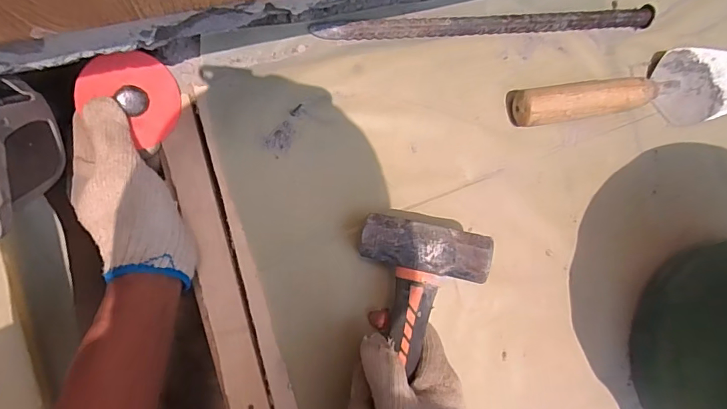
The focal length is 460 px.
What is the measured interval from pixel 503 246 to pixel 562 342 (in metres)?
0.11

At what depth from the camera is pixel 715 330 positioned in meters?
0.36

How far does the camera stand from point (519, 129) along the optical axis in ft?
1.43

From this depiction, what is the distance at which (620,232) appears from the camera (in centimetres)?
45.6

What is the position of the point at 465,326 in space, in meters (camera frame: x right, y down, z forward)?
(0.092, 0.110, 0.423)

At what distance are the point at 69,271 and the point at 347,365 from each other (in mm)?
250

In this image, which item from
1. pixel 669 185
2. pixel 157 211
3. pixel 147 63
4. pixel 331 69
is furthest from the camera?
pixel 669 185

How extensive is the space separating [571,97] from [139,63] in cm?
36.4

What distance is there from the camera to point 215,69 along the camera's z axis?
1.266 ft

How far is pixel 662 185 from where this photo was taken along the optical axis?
1.518 feet

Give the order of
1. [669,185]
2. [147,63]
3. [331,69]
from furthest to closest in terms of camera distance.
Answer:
[669,185]
[331,69]
[147,63]

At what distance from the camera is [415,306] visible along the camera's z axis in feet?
1.20

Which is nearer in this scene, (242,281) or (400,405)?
(400,405)

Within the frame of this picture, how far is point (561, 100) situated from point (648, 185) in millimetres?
136

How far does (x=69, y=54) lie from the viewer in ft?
0.86

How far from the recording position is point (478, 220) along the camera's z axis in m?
0.43

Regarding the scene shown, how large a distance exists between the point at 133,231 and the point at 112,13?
15.9 centimetres

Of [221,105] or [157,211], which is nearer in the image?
[157,211]

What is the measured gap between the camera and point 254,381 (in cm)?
38.6

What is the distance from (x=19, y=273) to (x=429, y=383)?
33.3 cm

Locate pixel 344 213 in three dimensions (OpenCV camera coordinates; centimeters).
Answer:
(-1.7, 0.8, 40.3)

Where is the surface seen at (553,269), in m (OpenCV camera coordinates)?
(0.176, 0.060, 0.441)
